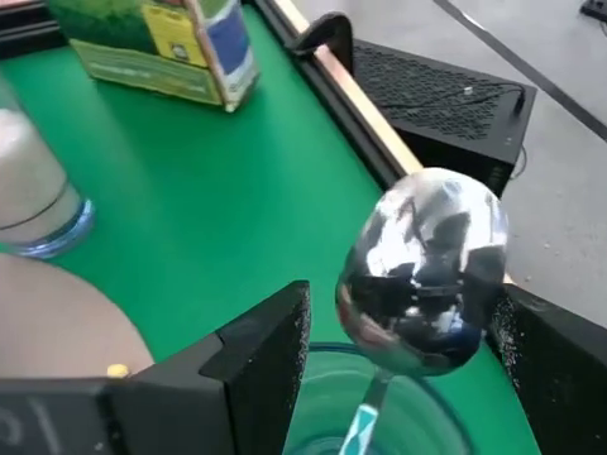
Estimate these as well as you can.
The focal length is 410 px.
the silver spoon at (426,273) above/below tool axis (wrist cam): up: 1 cm
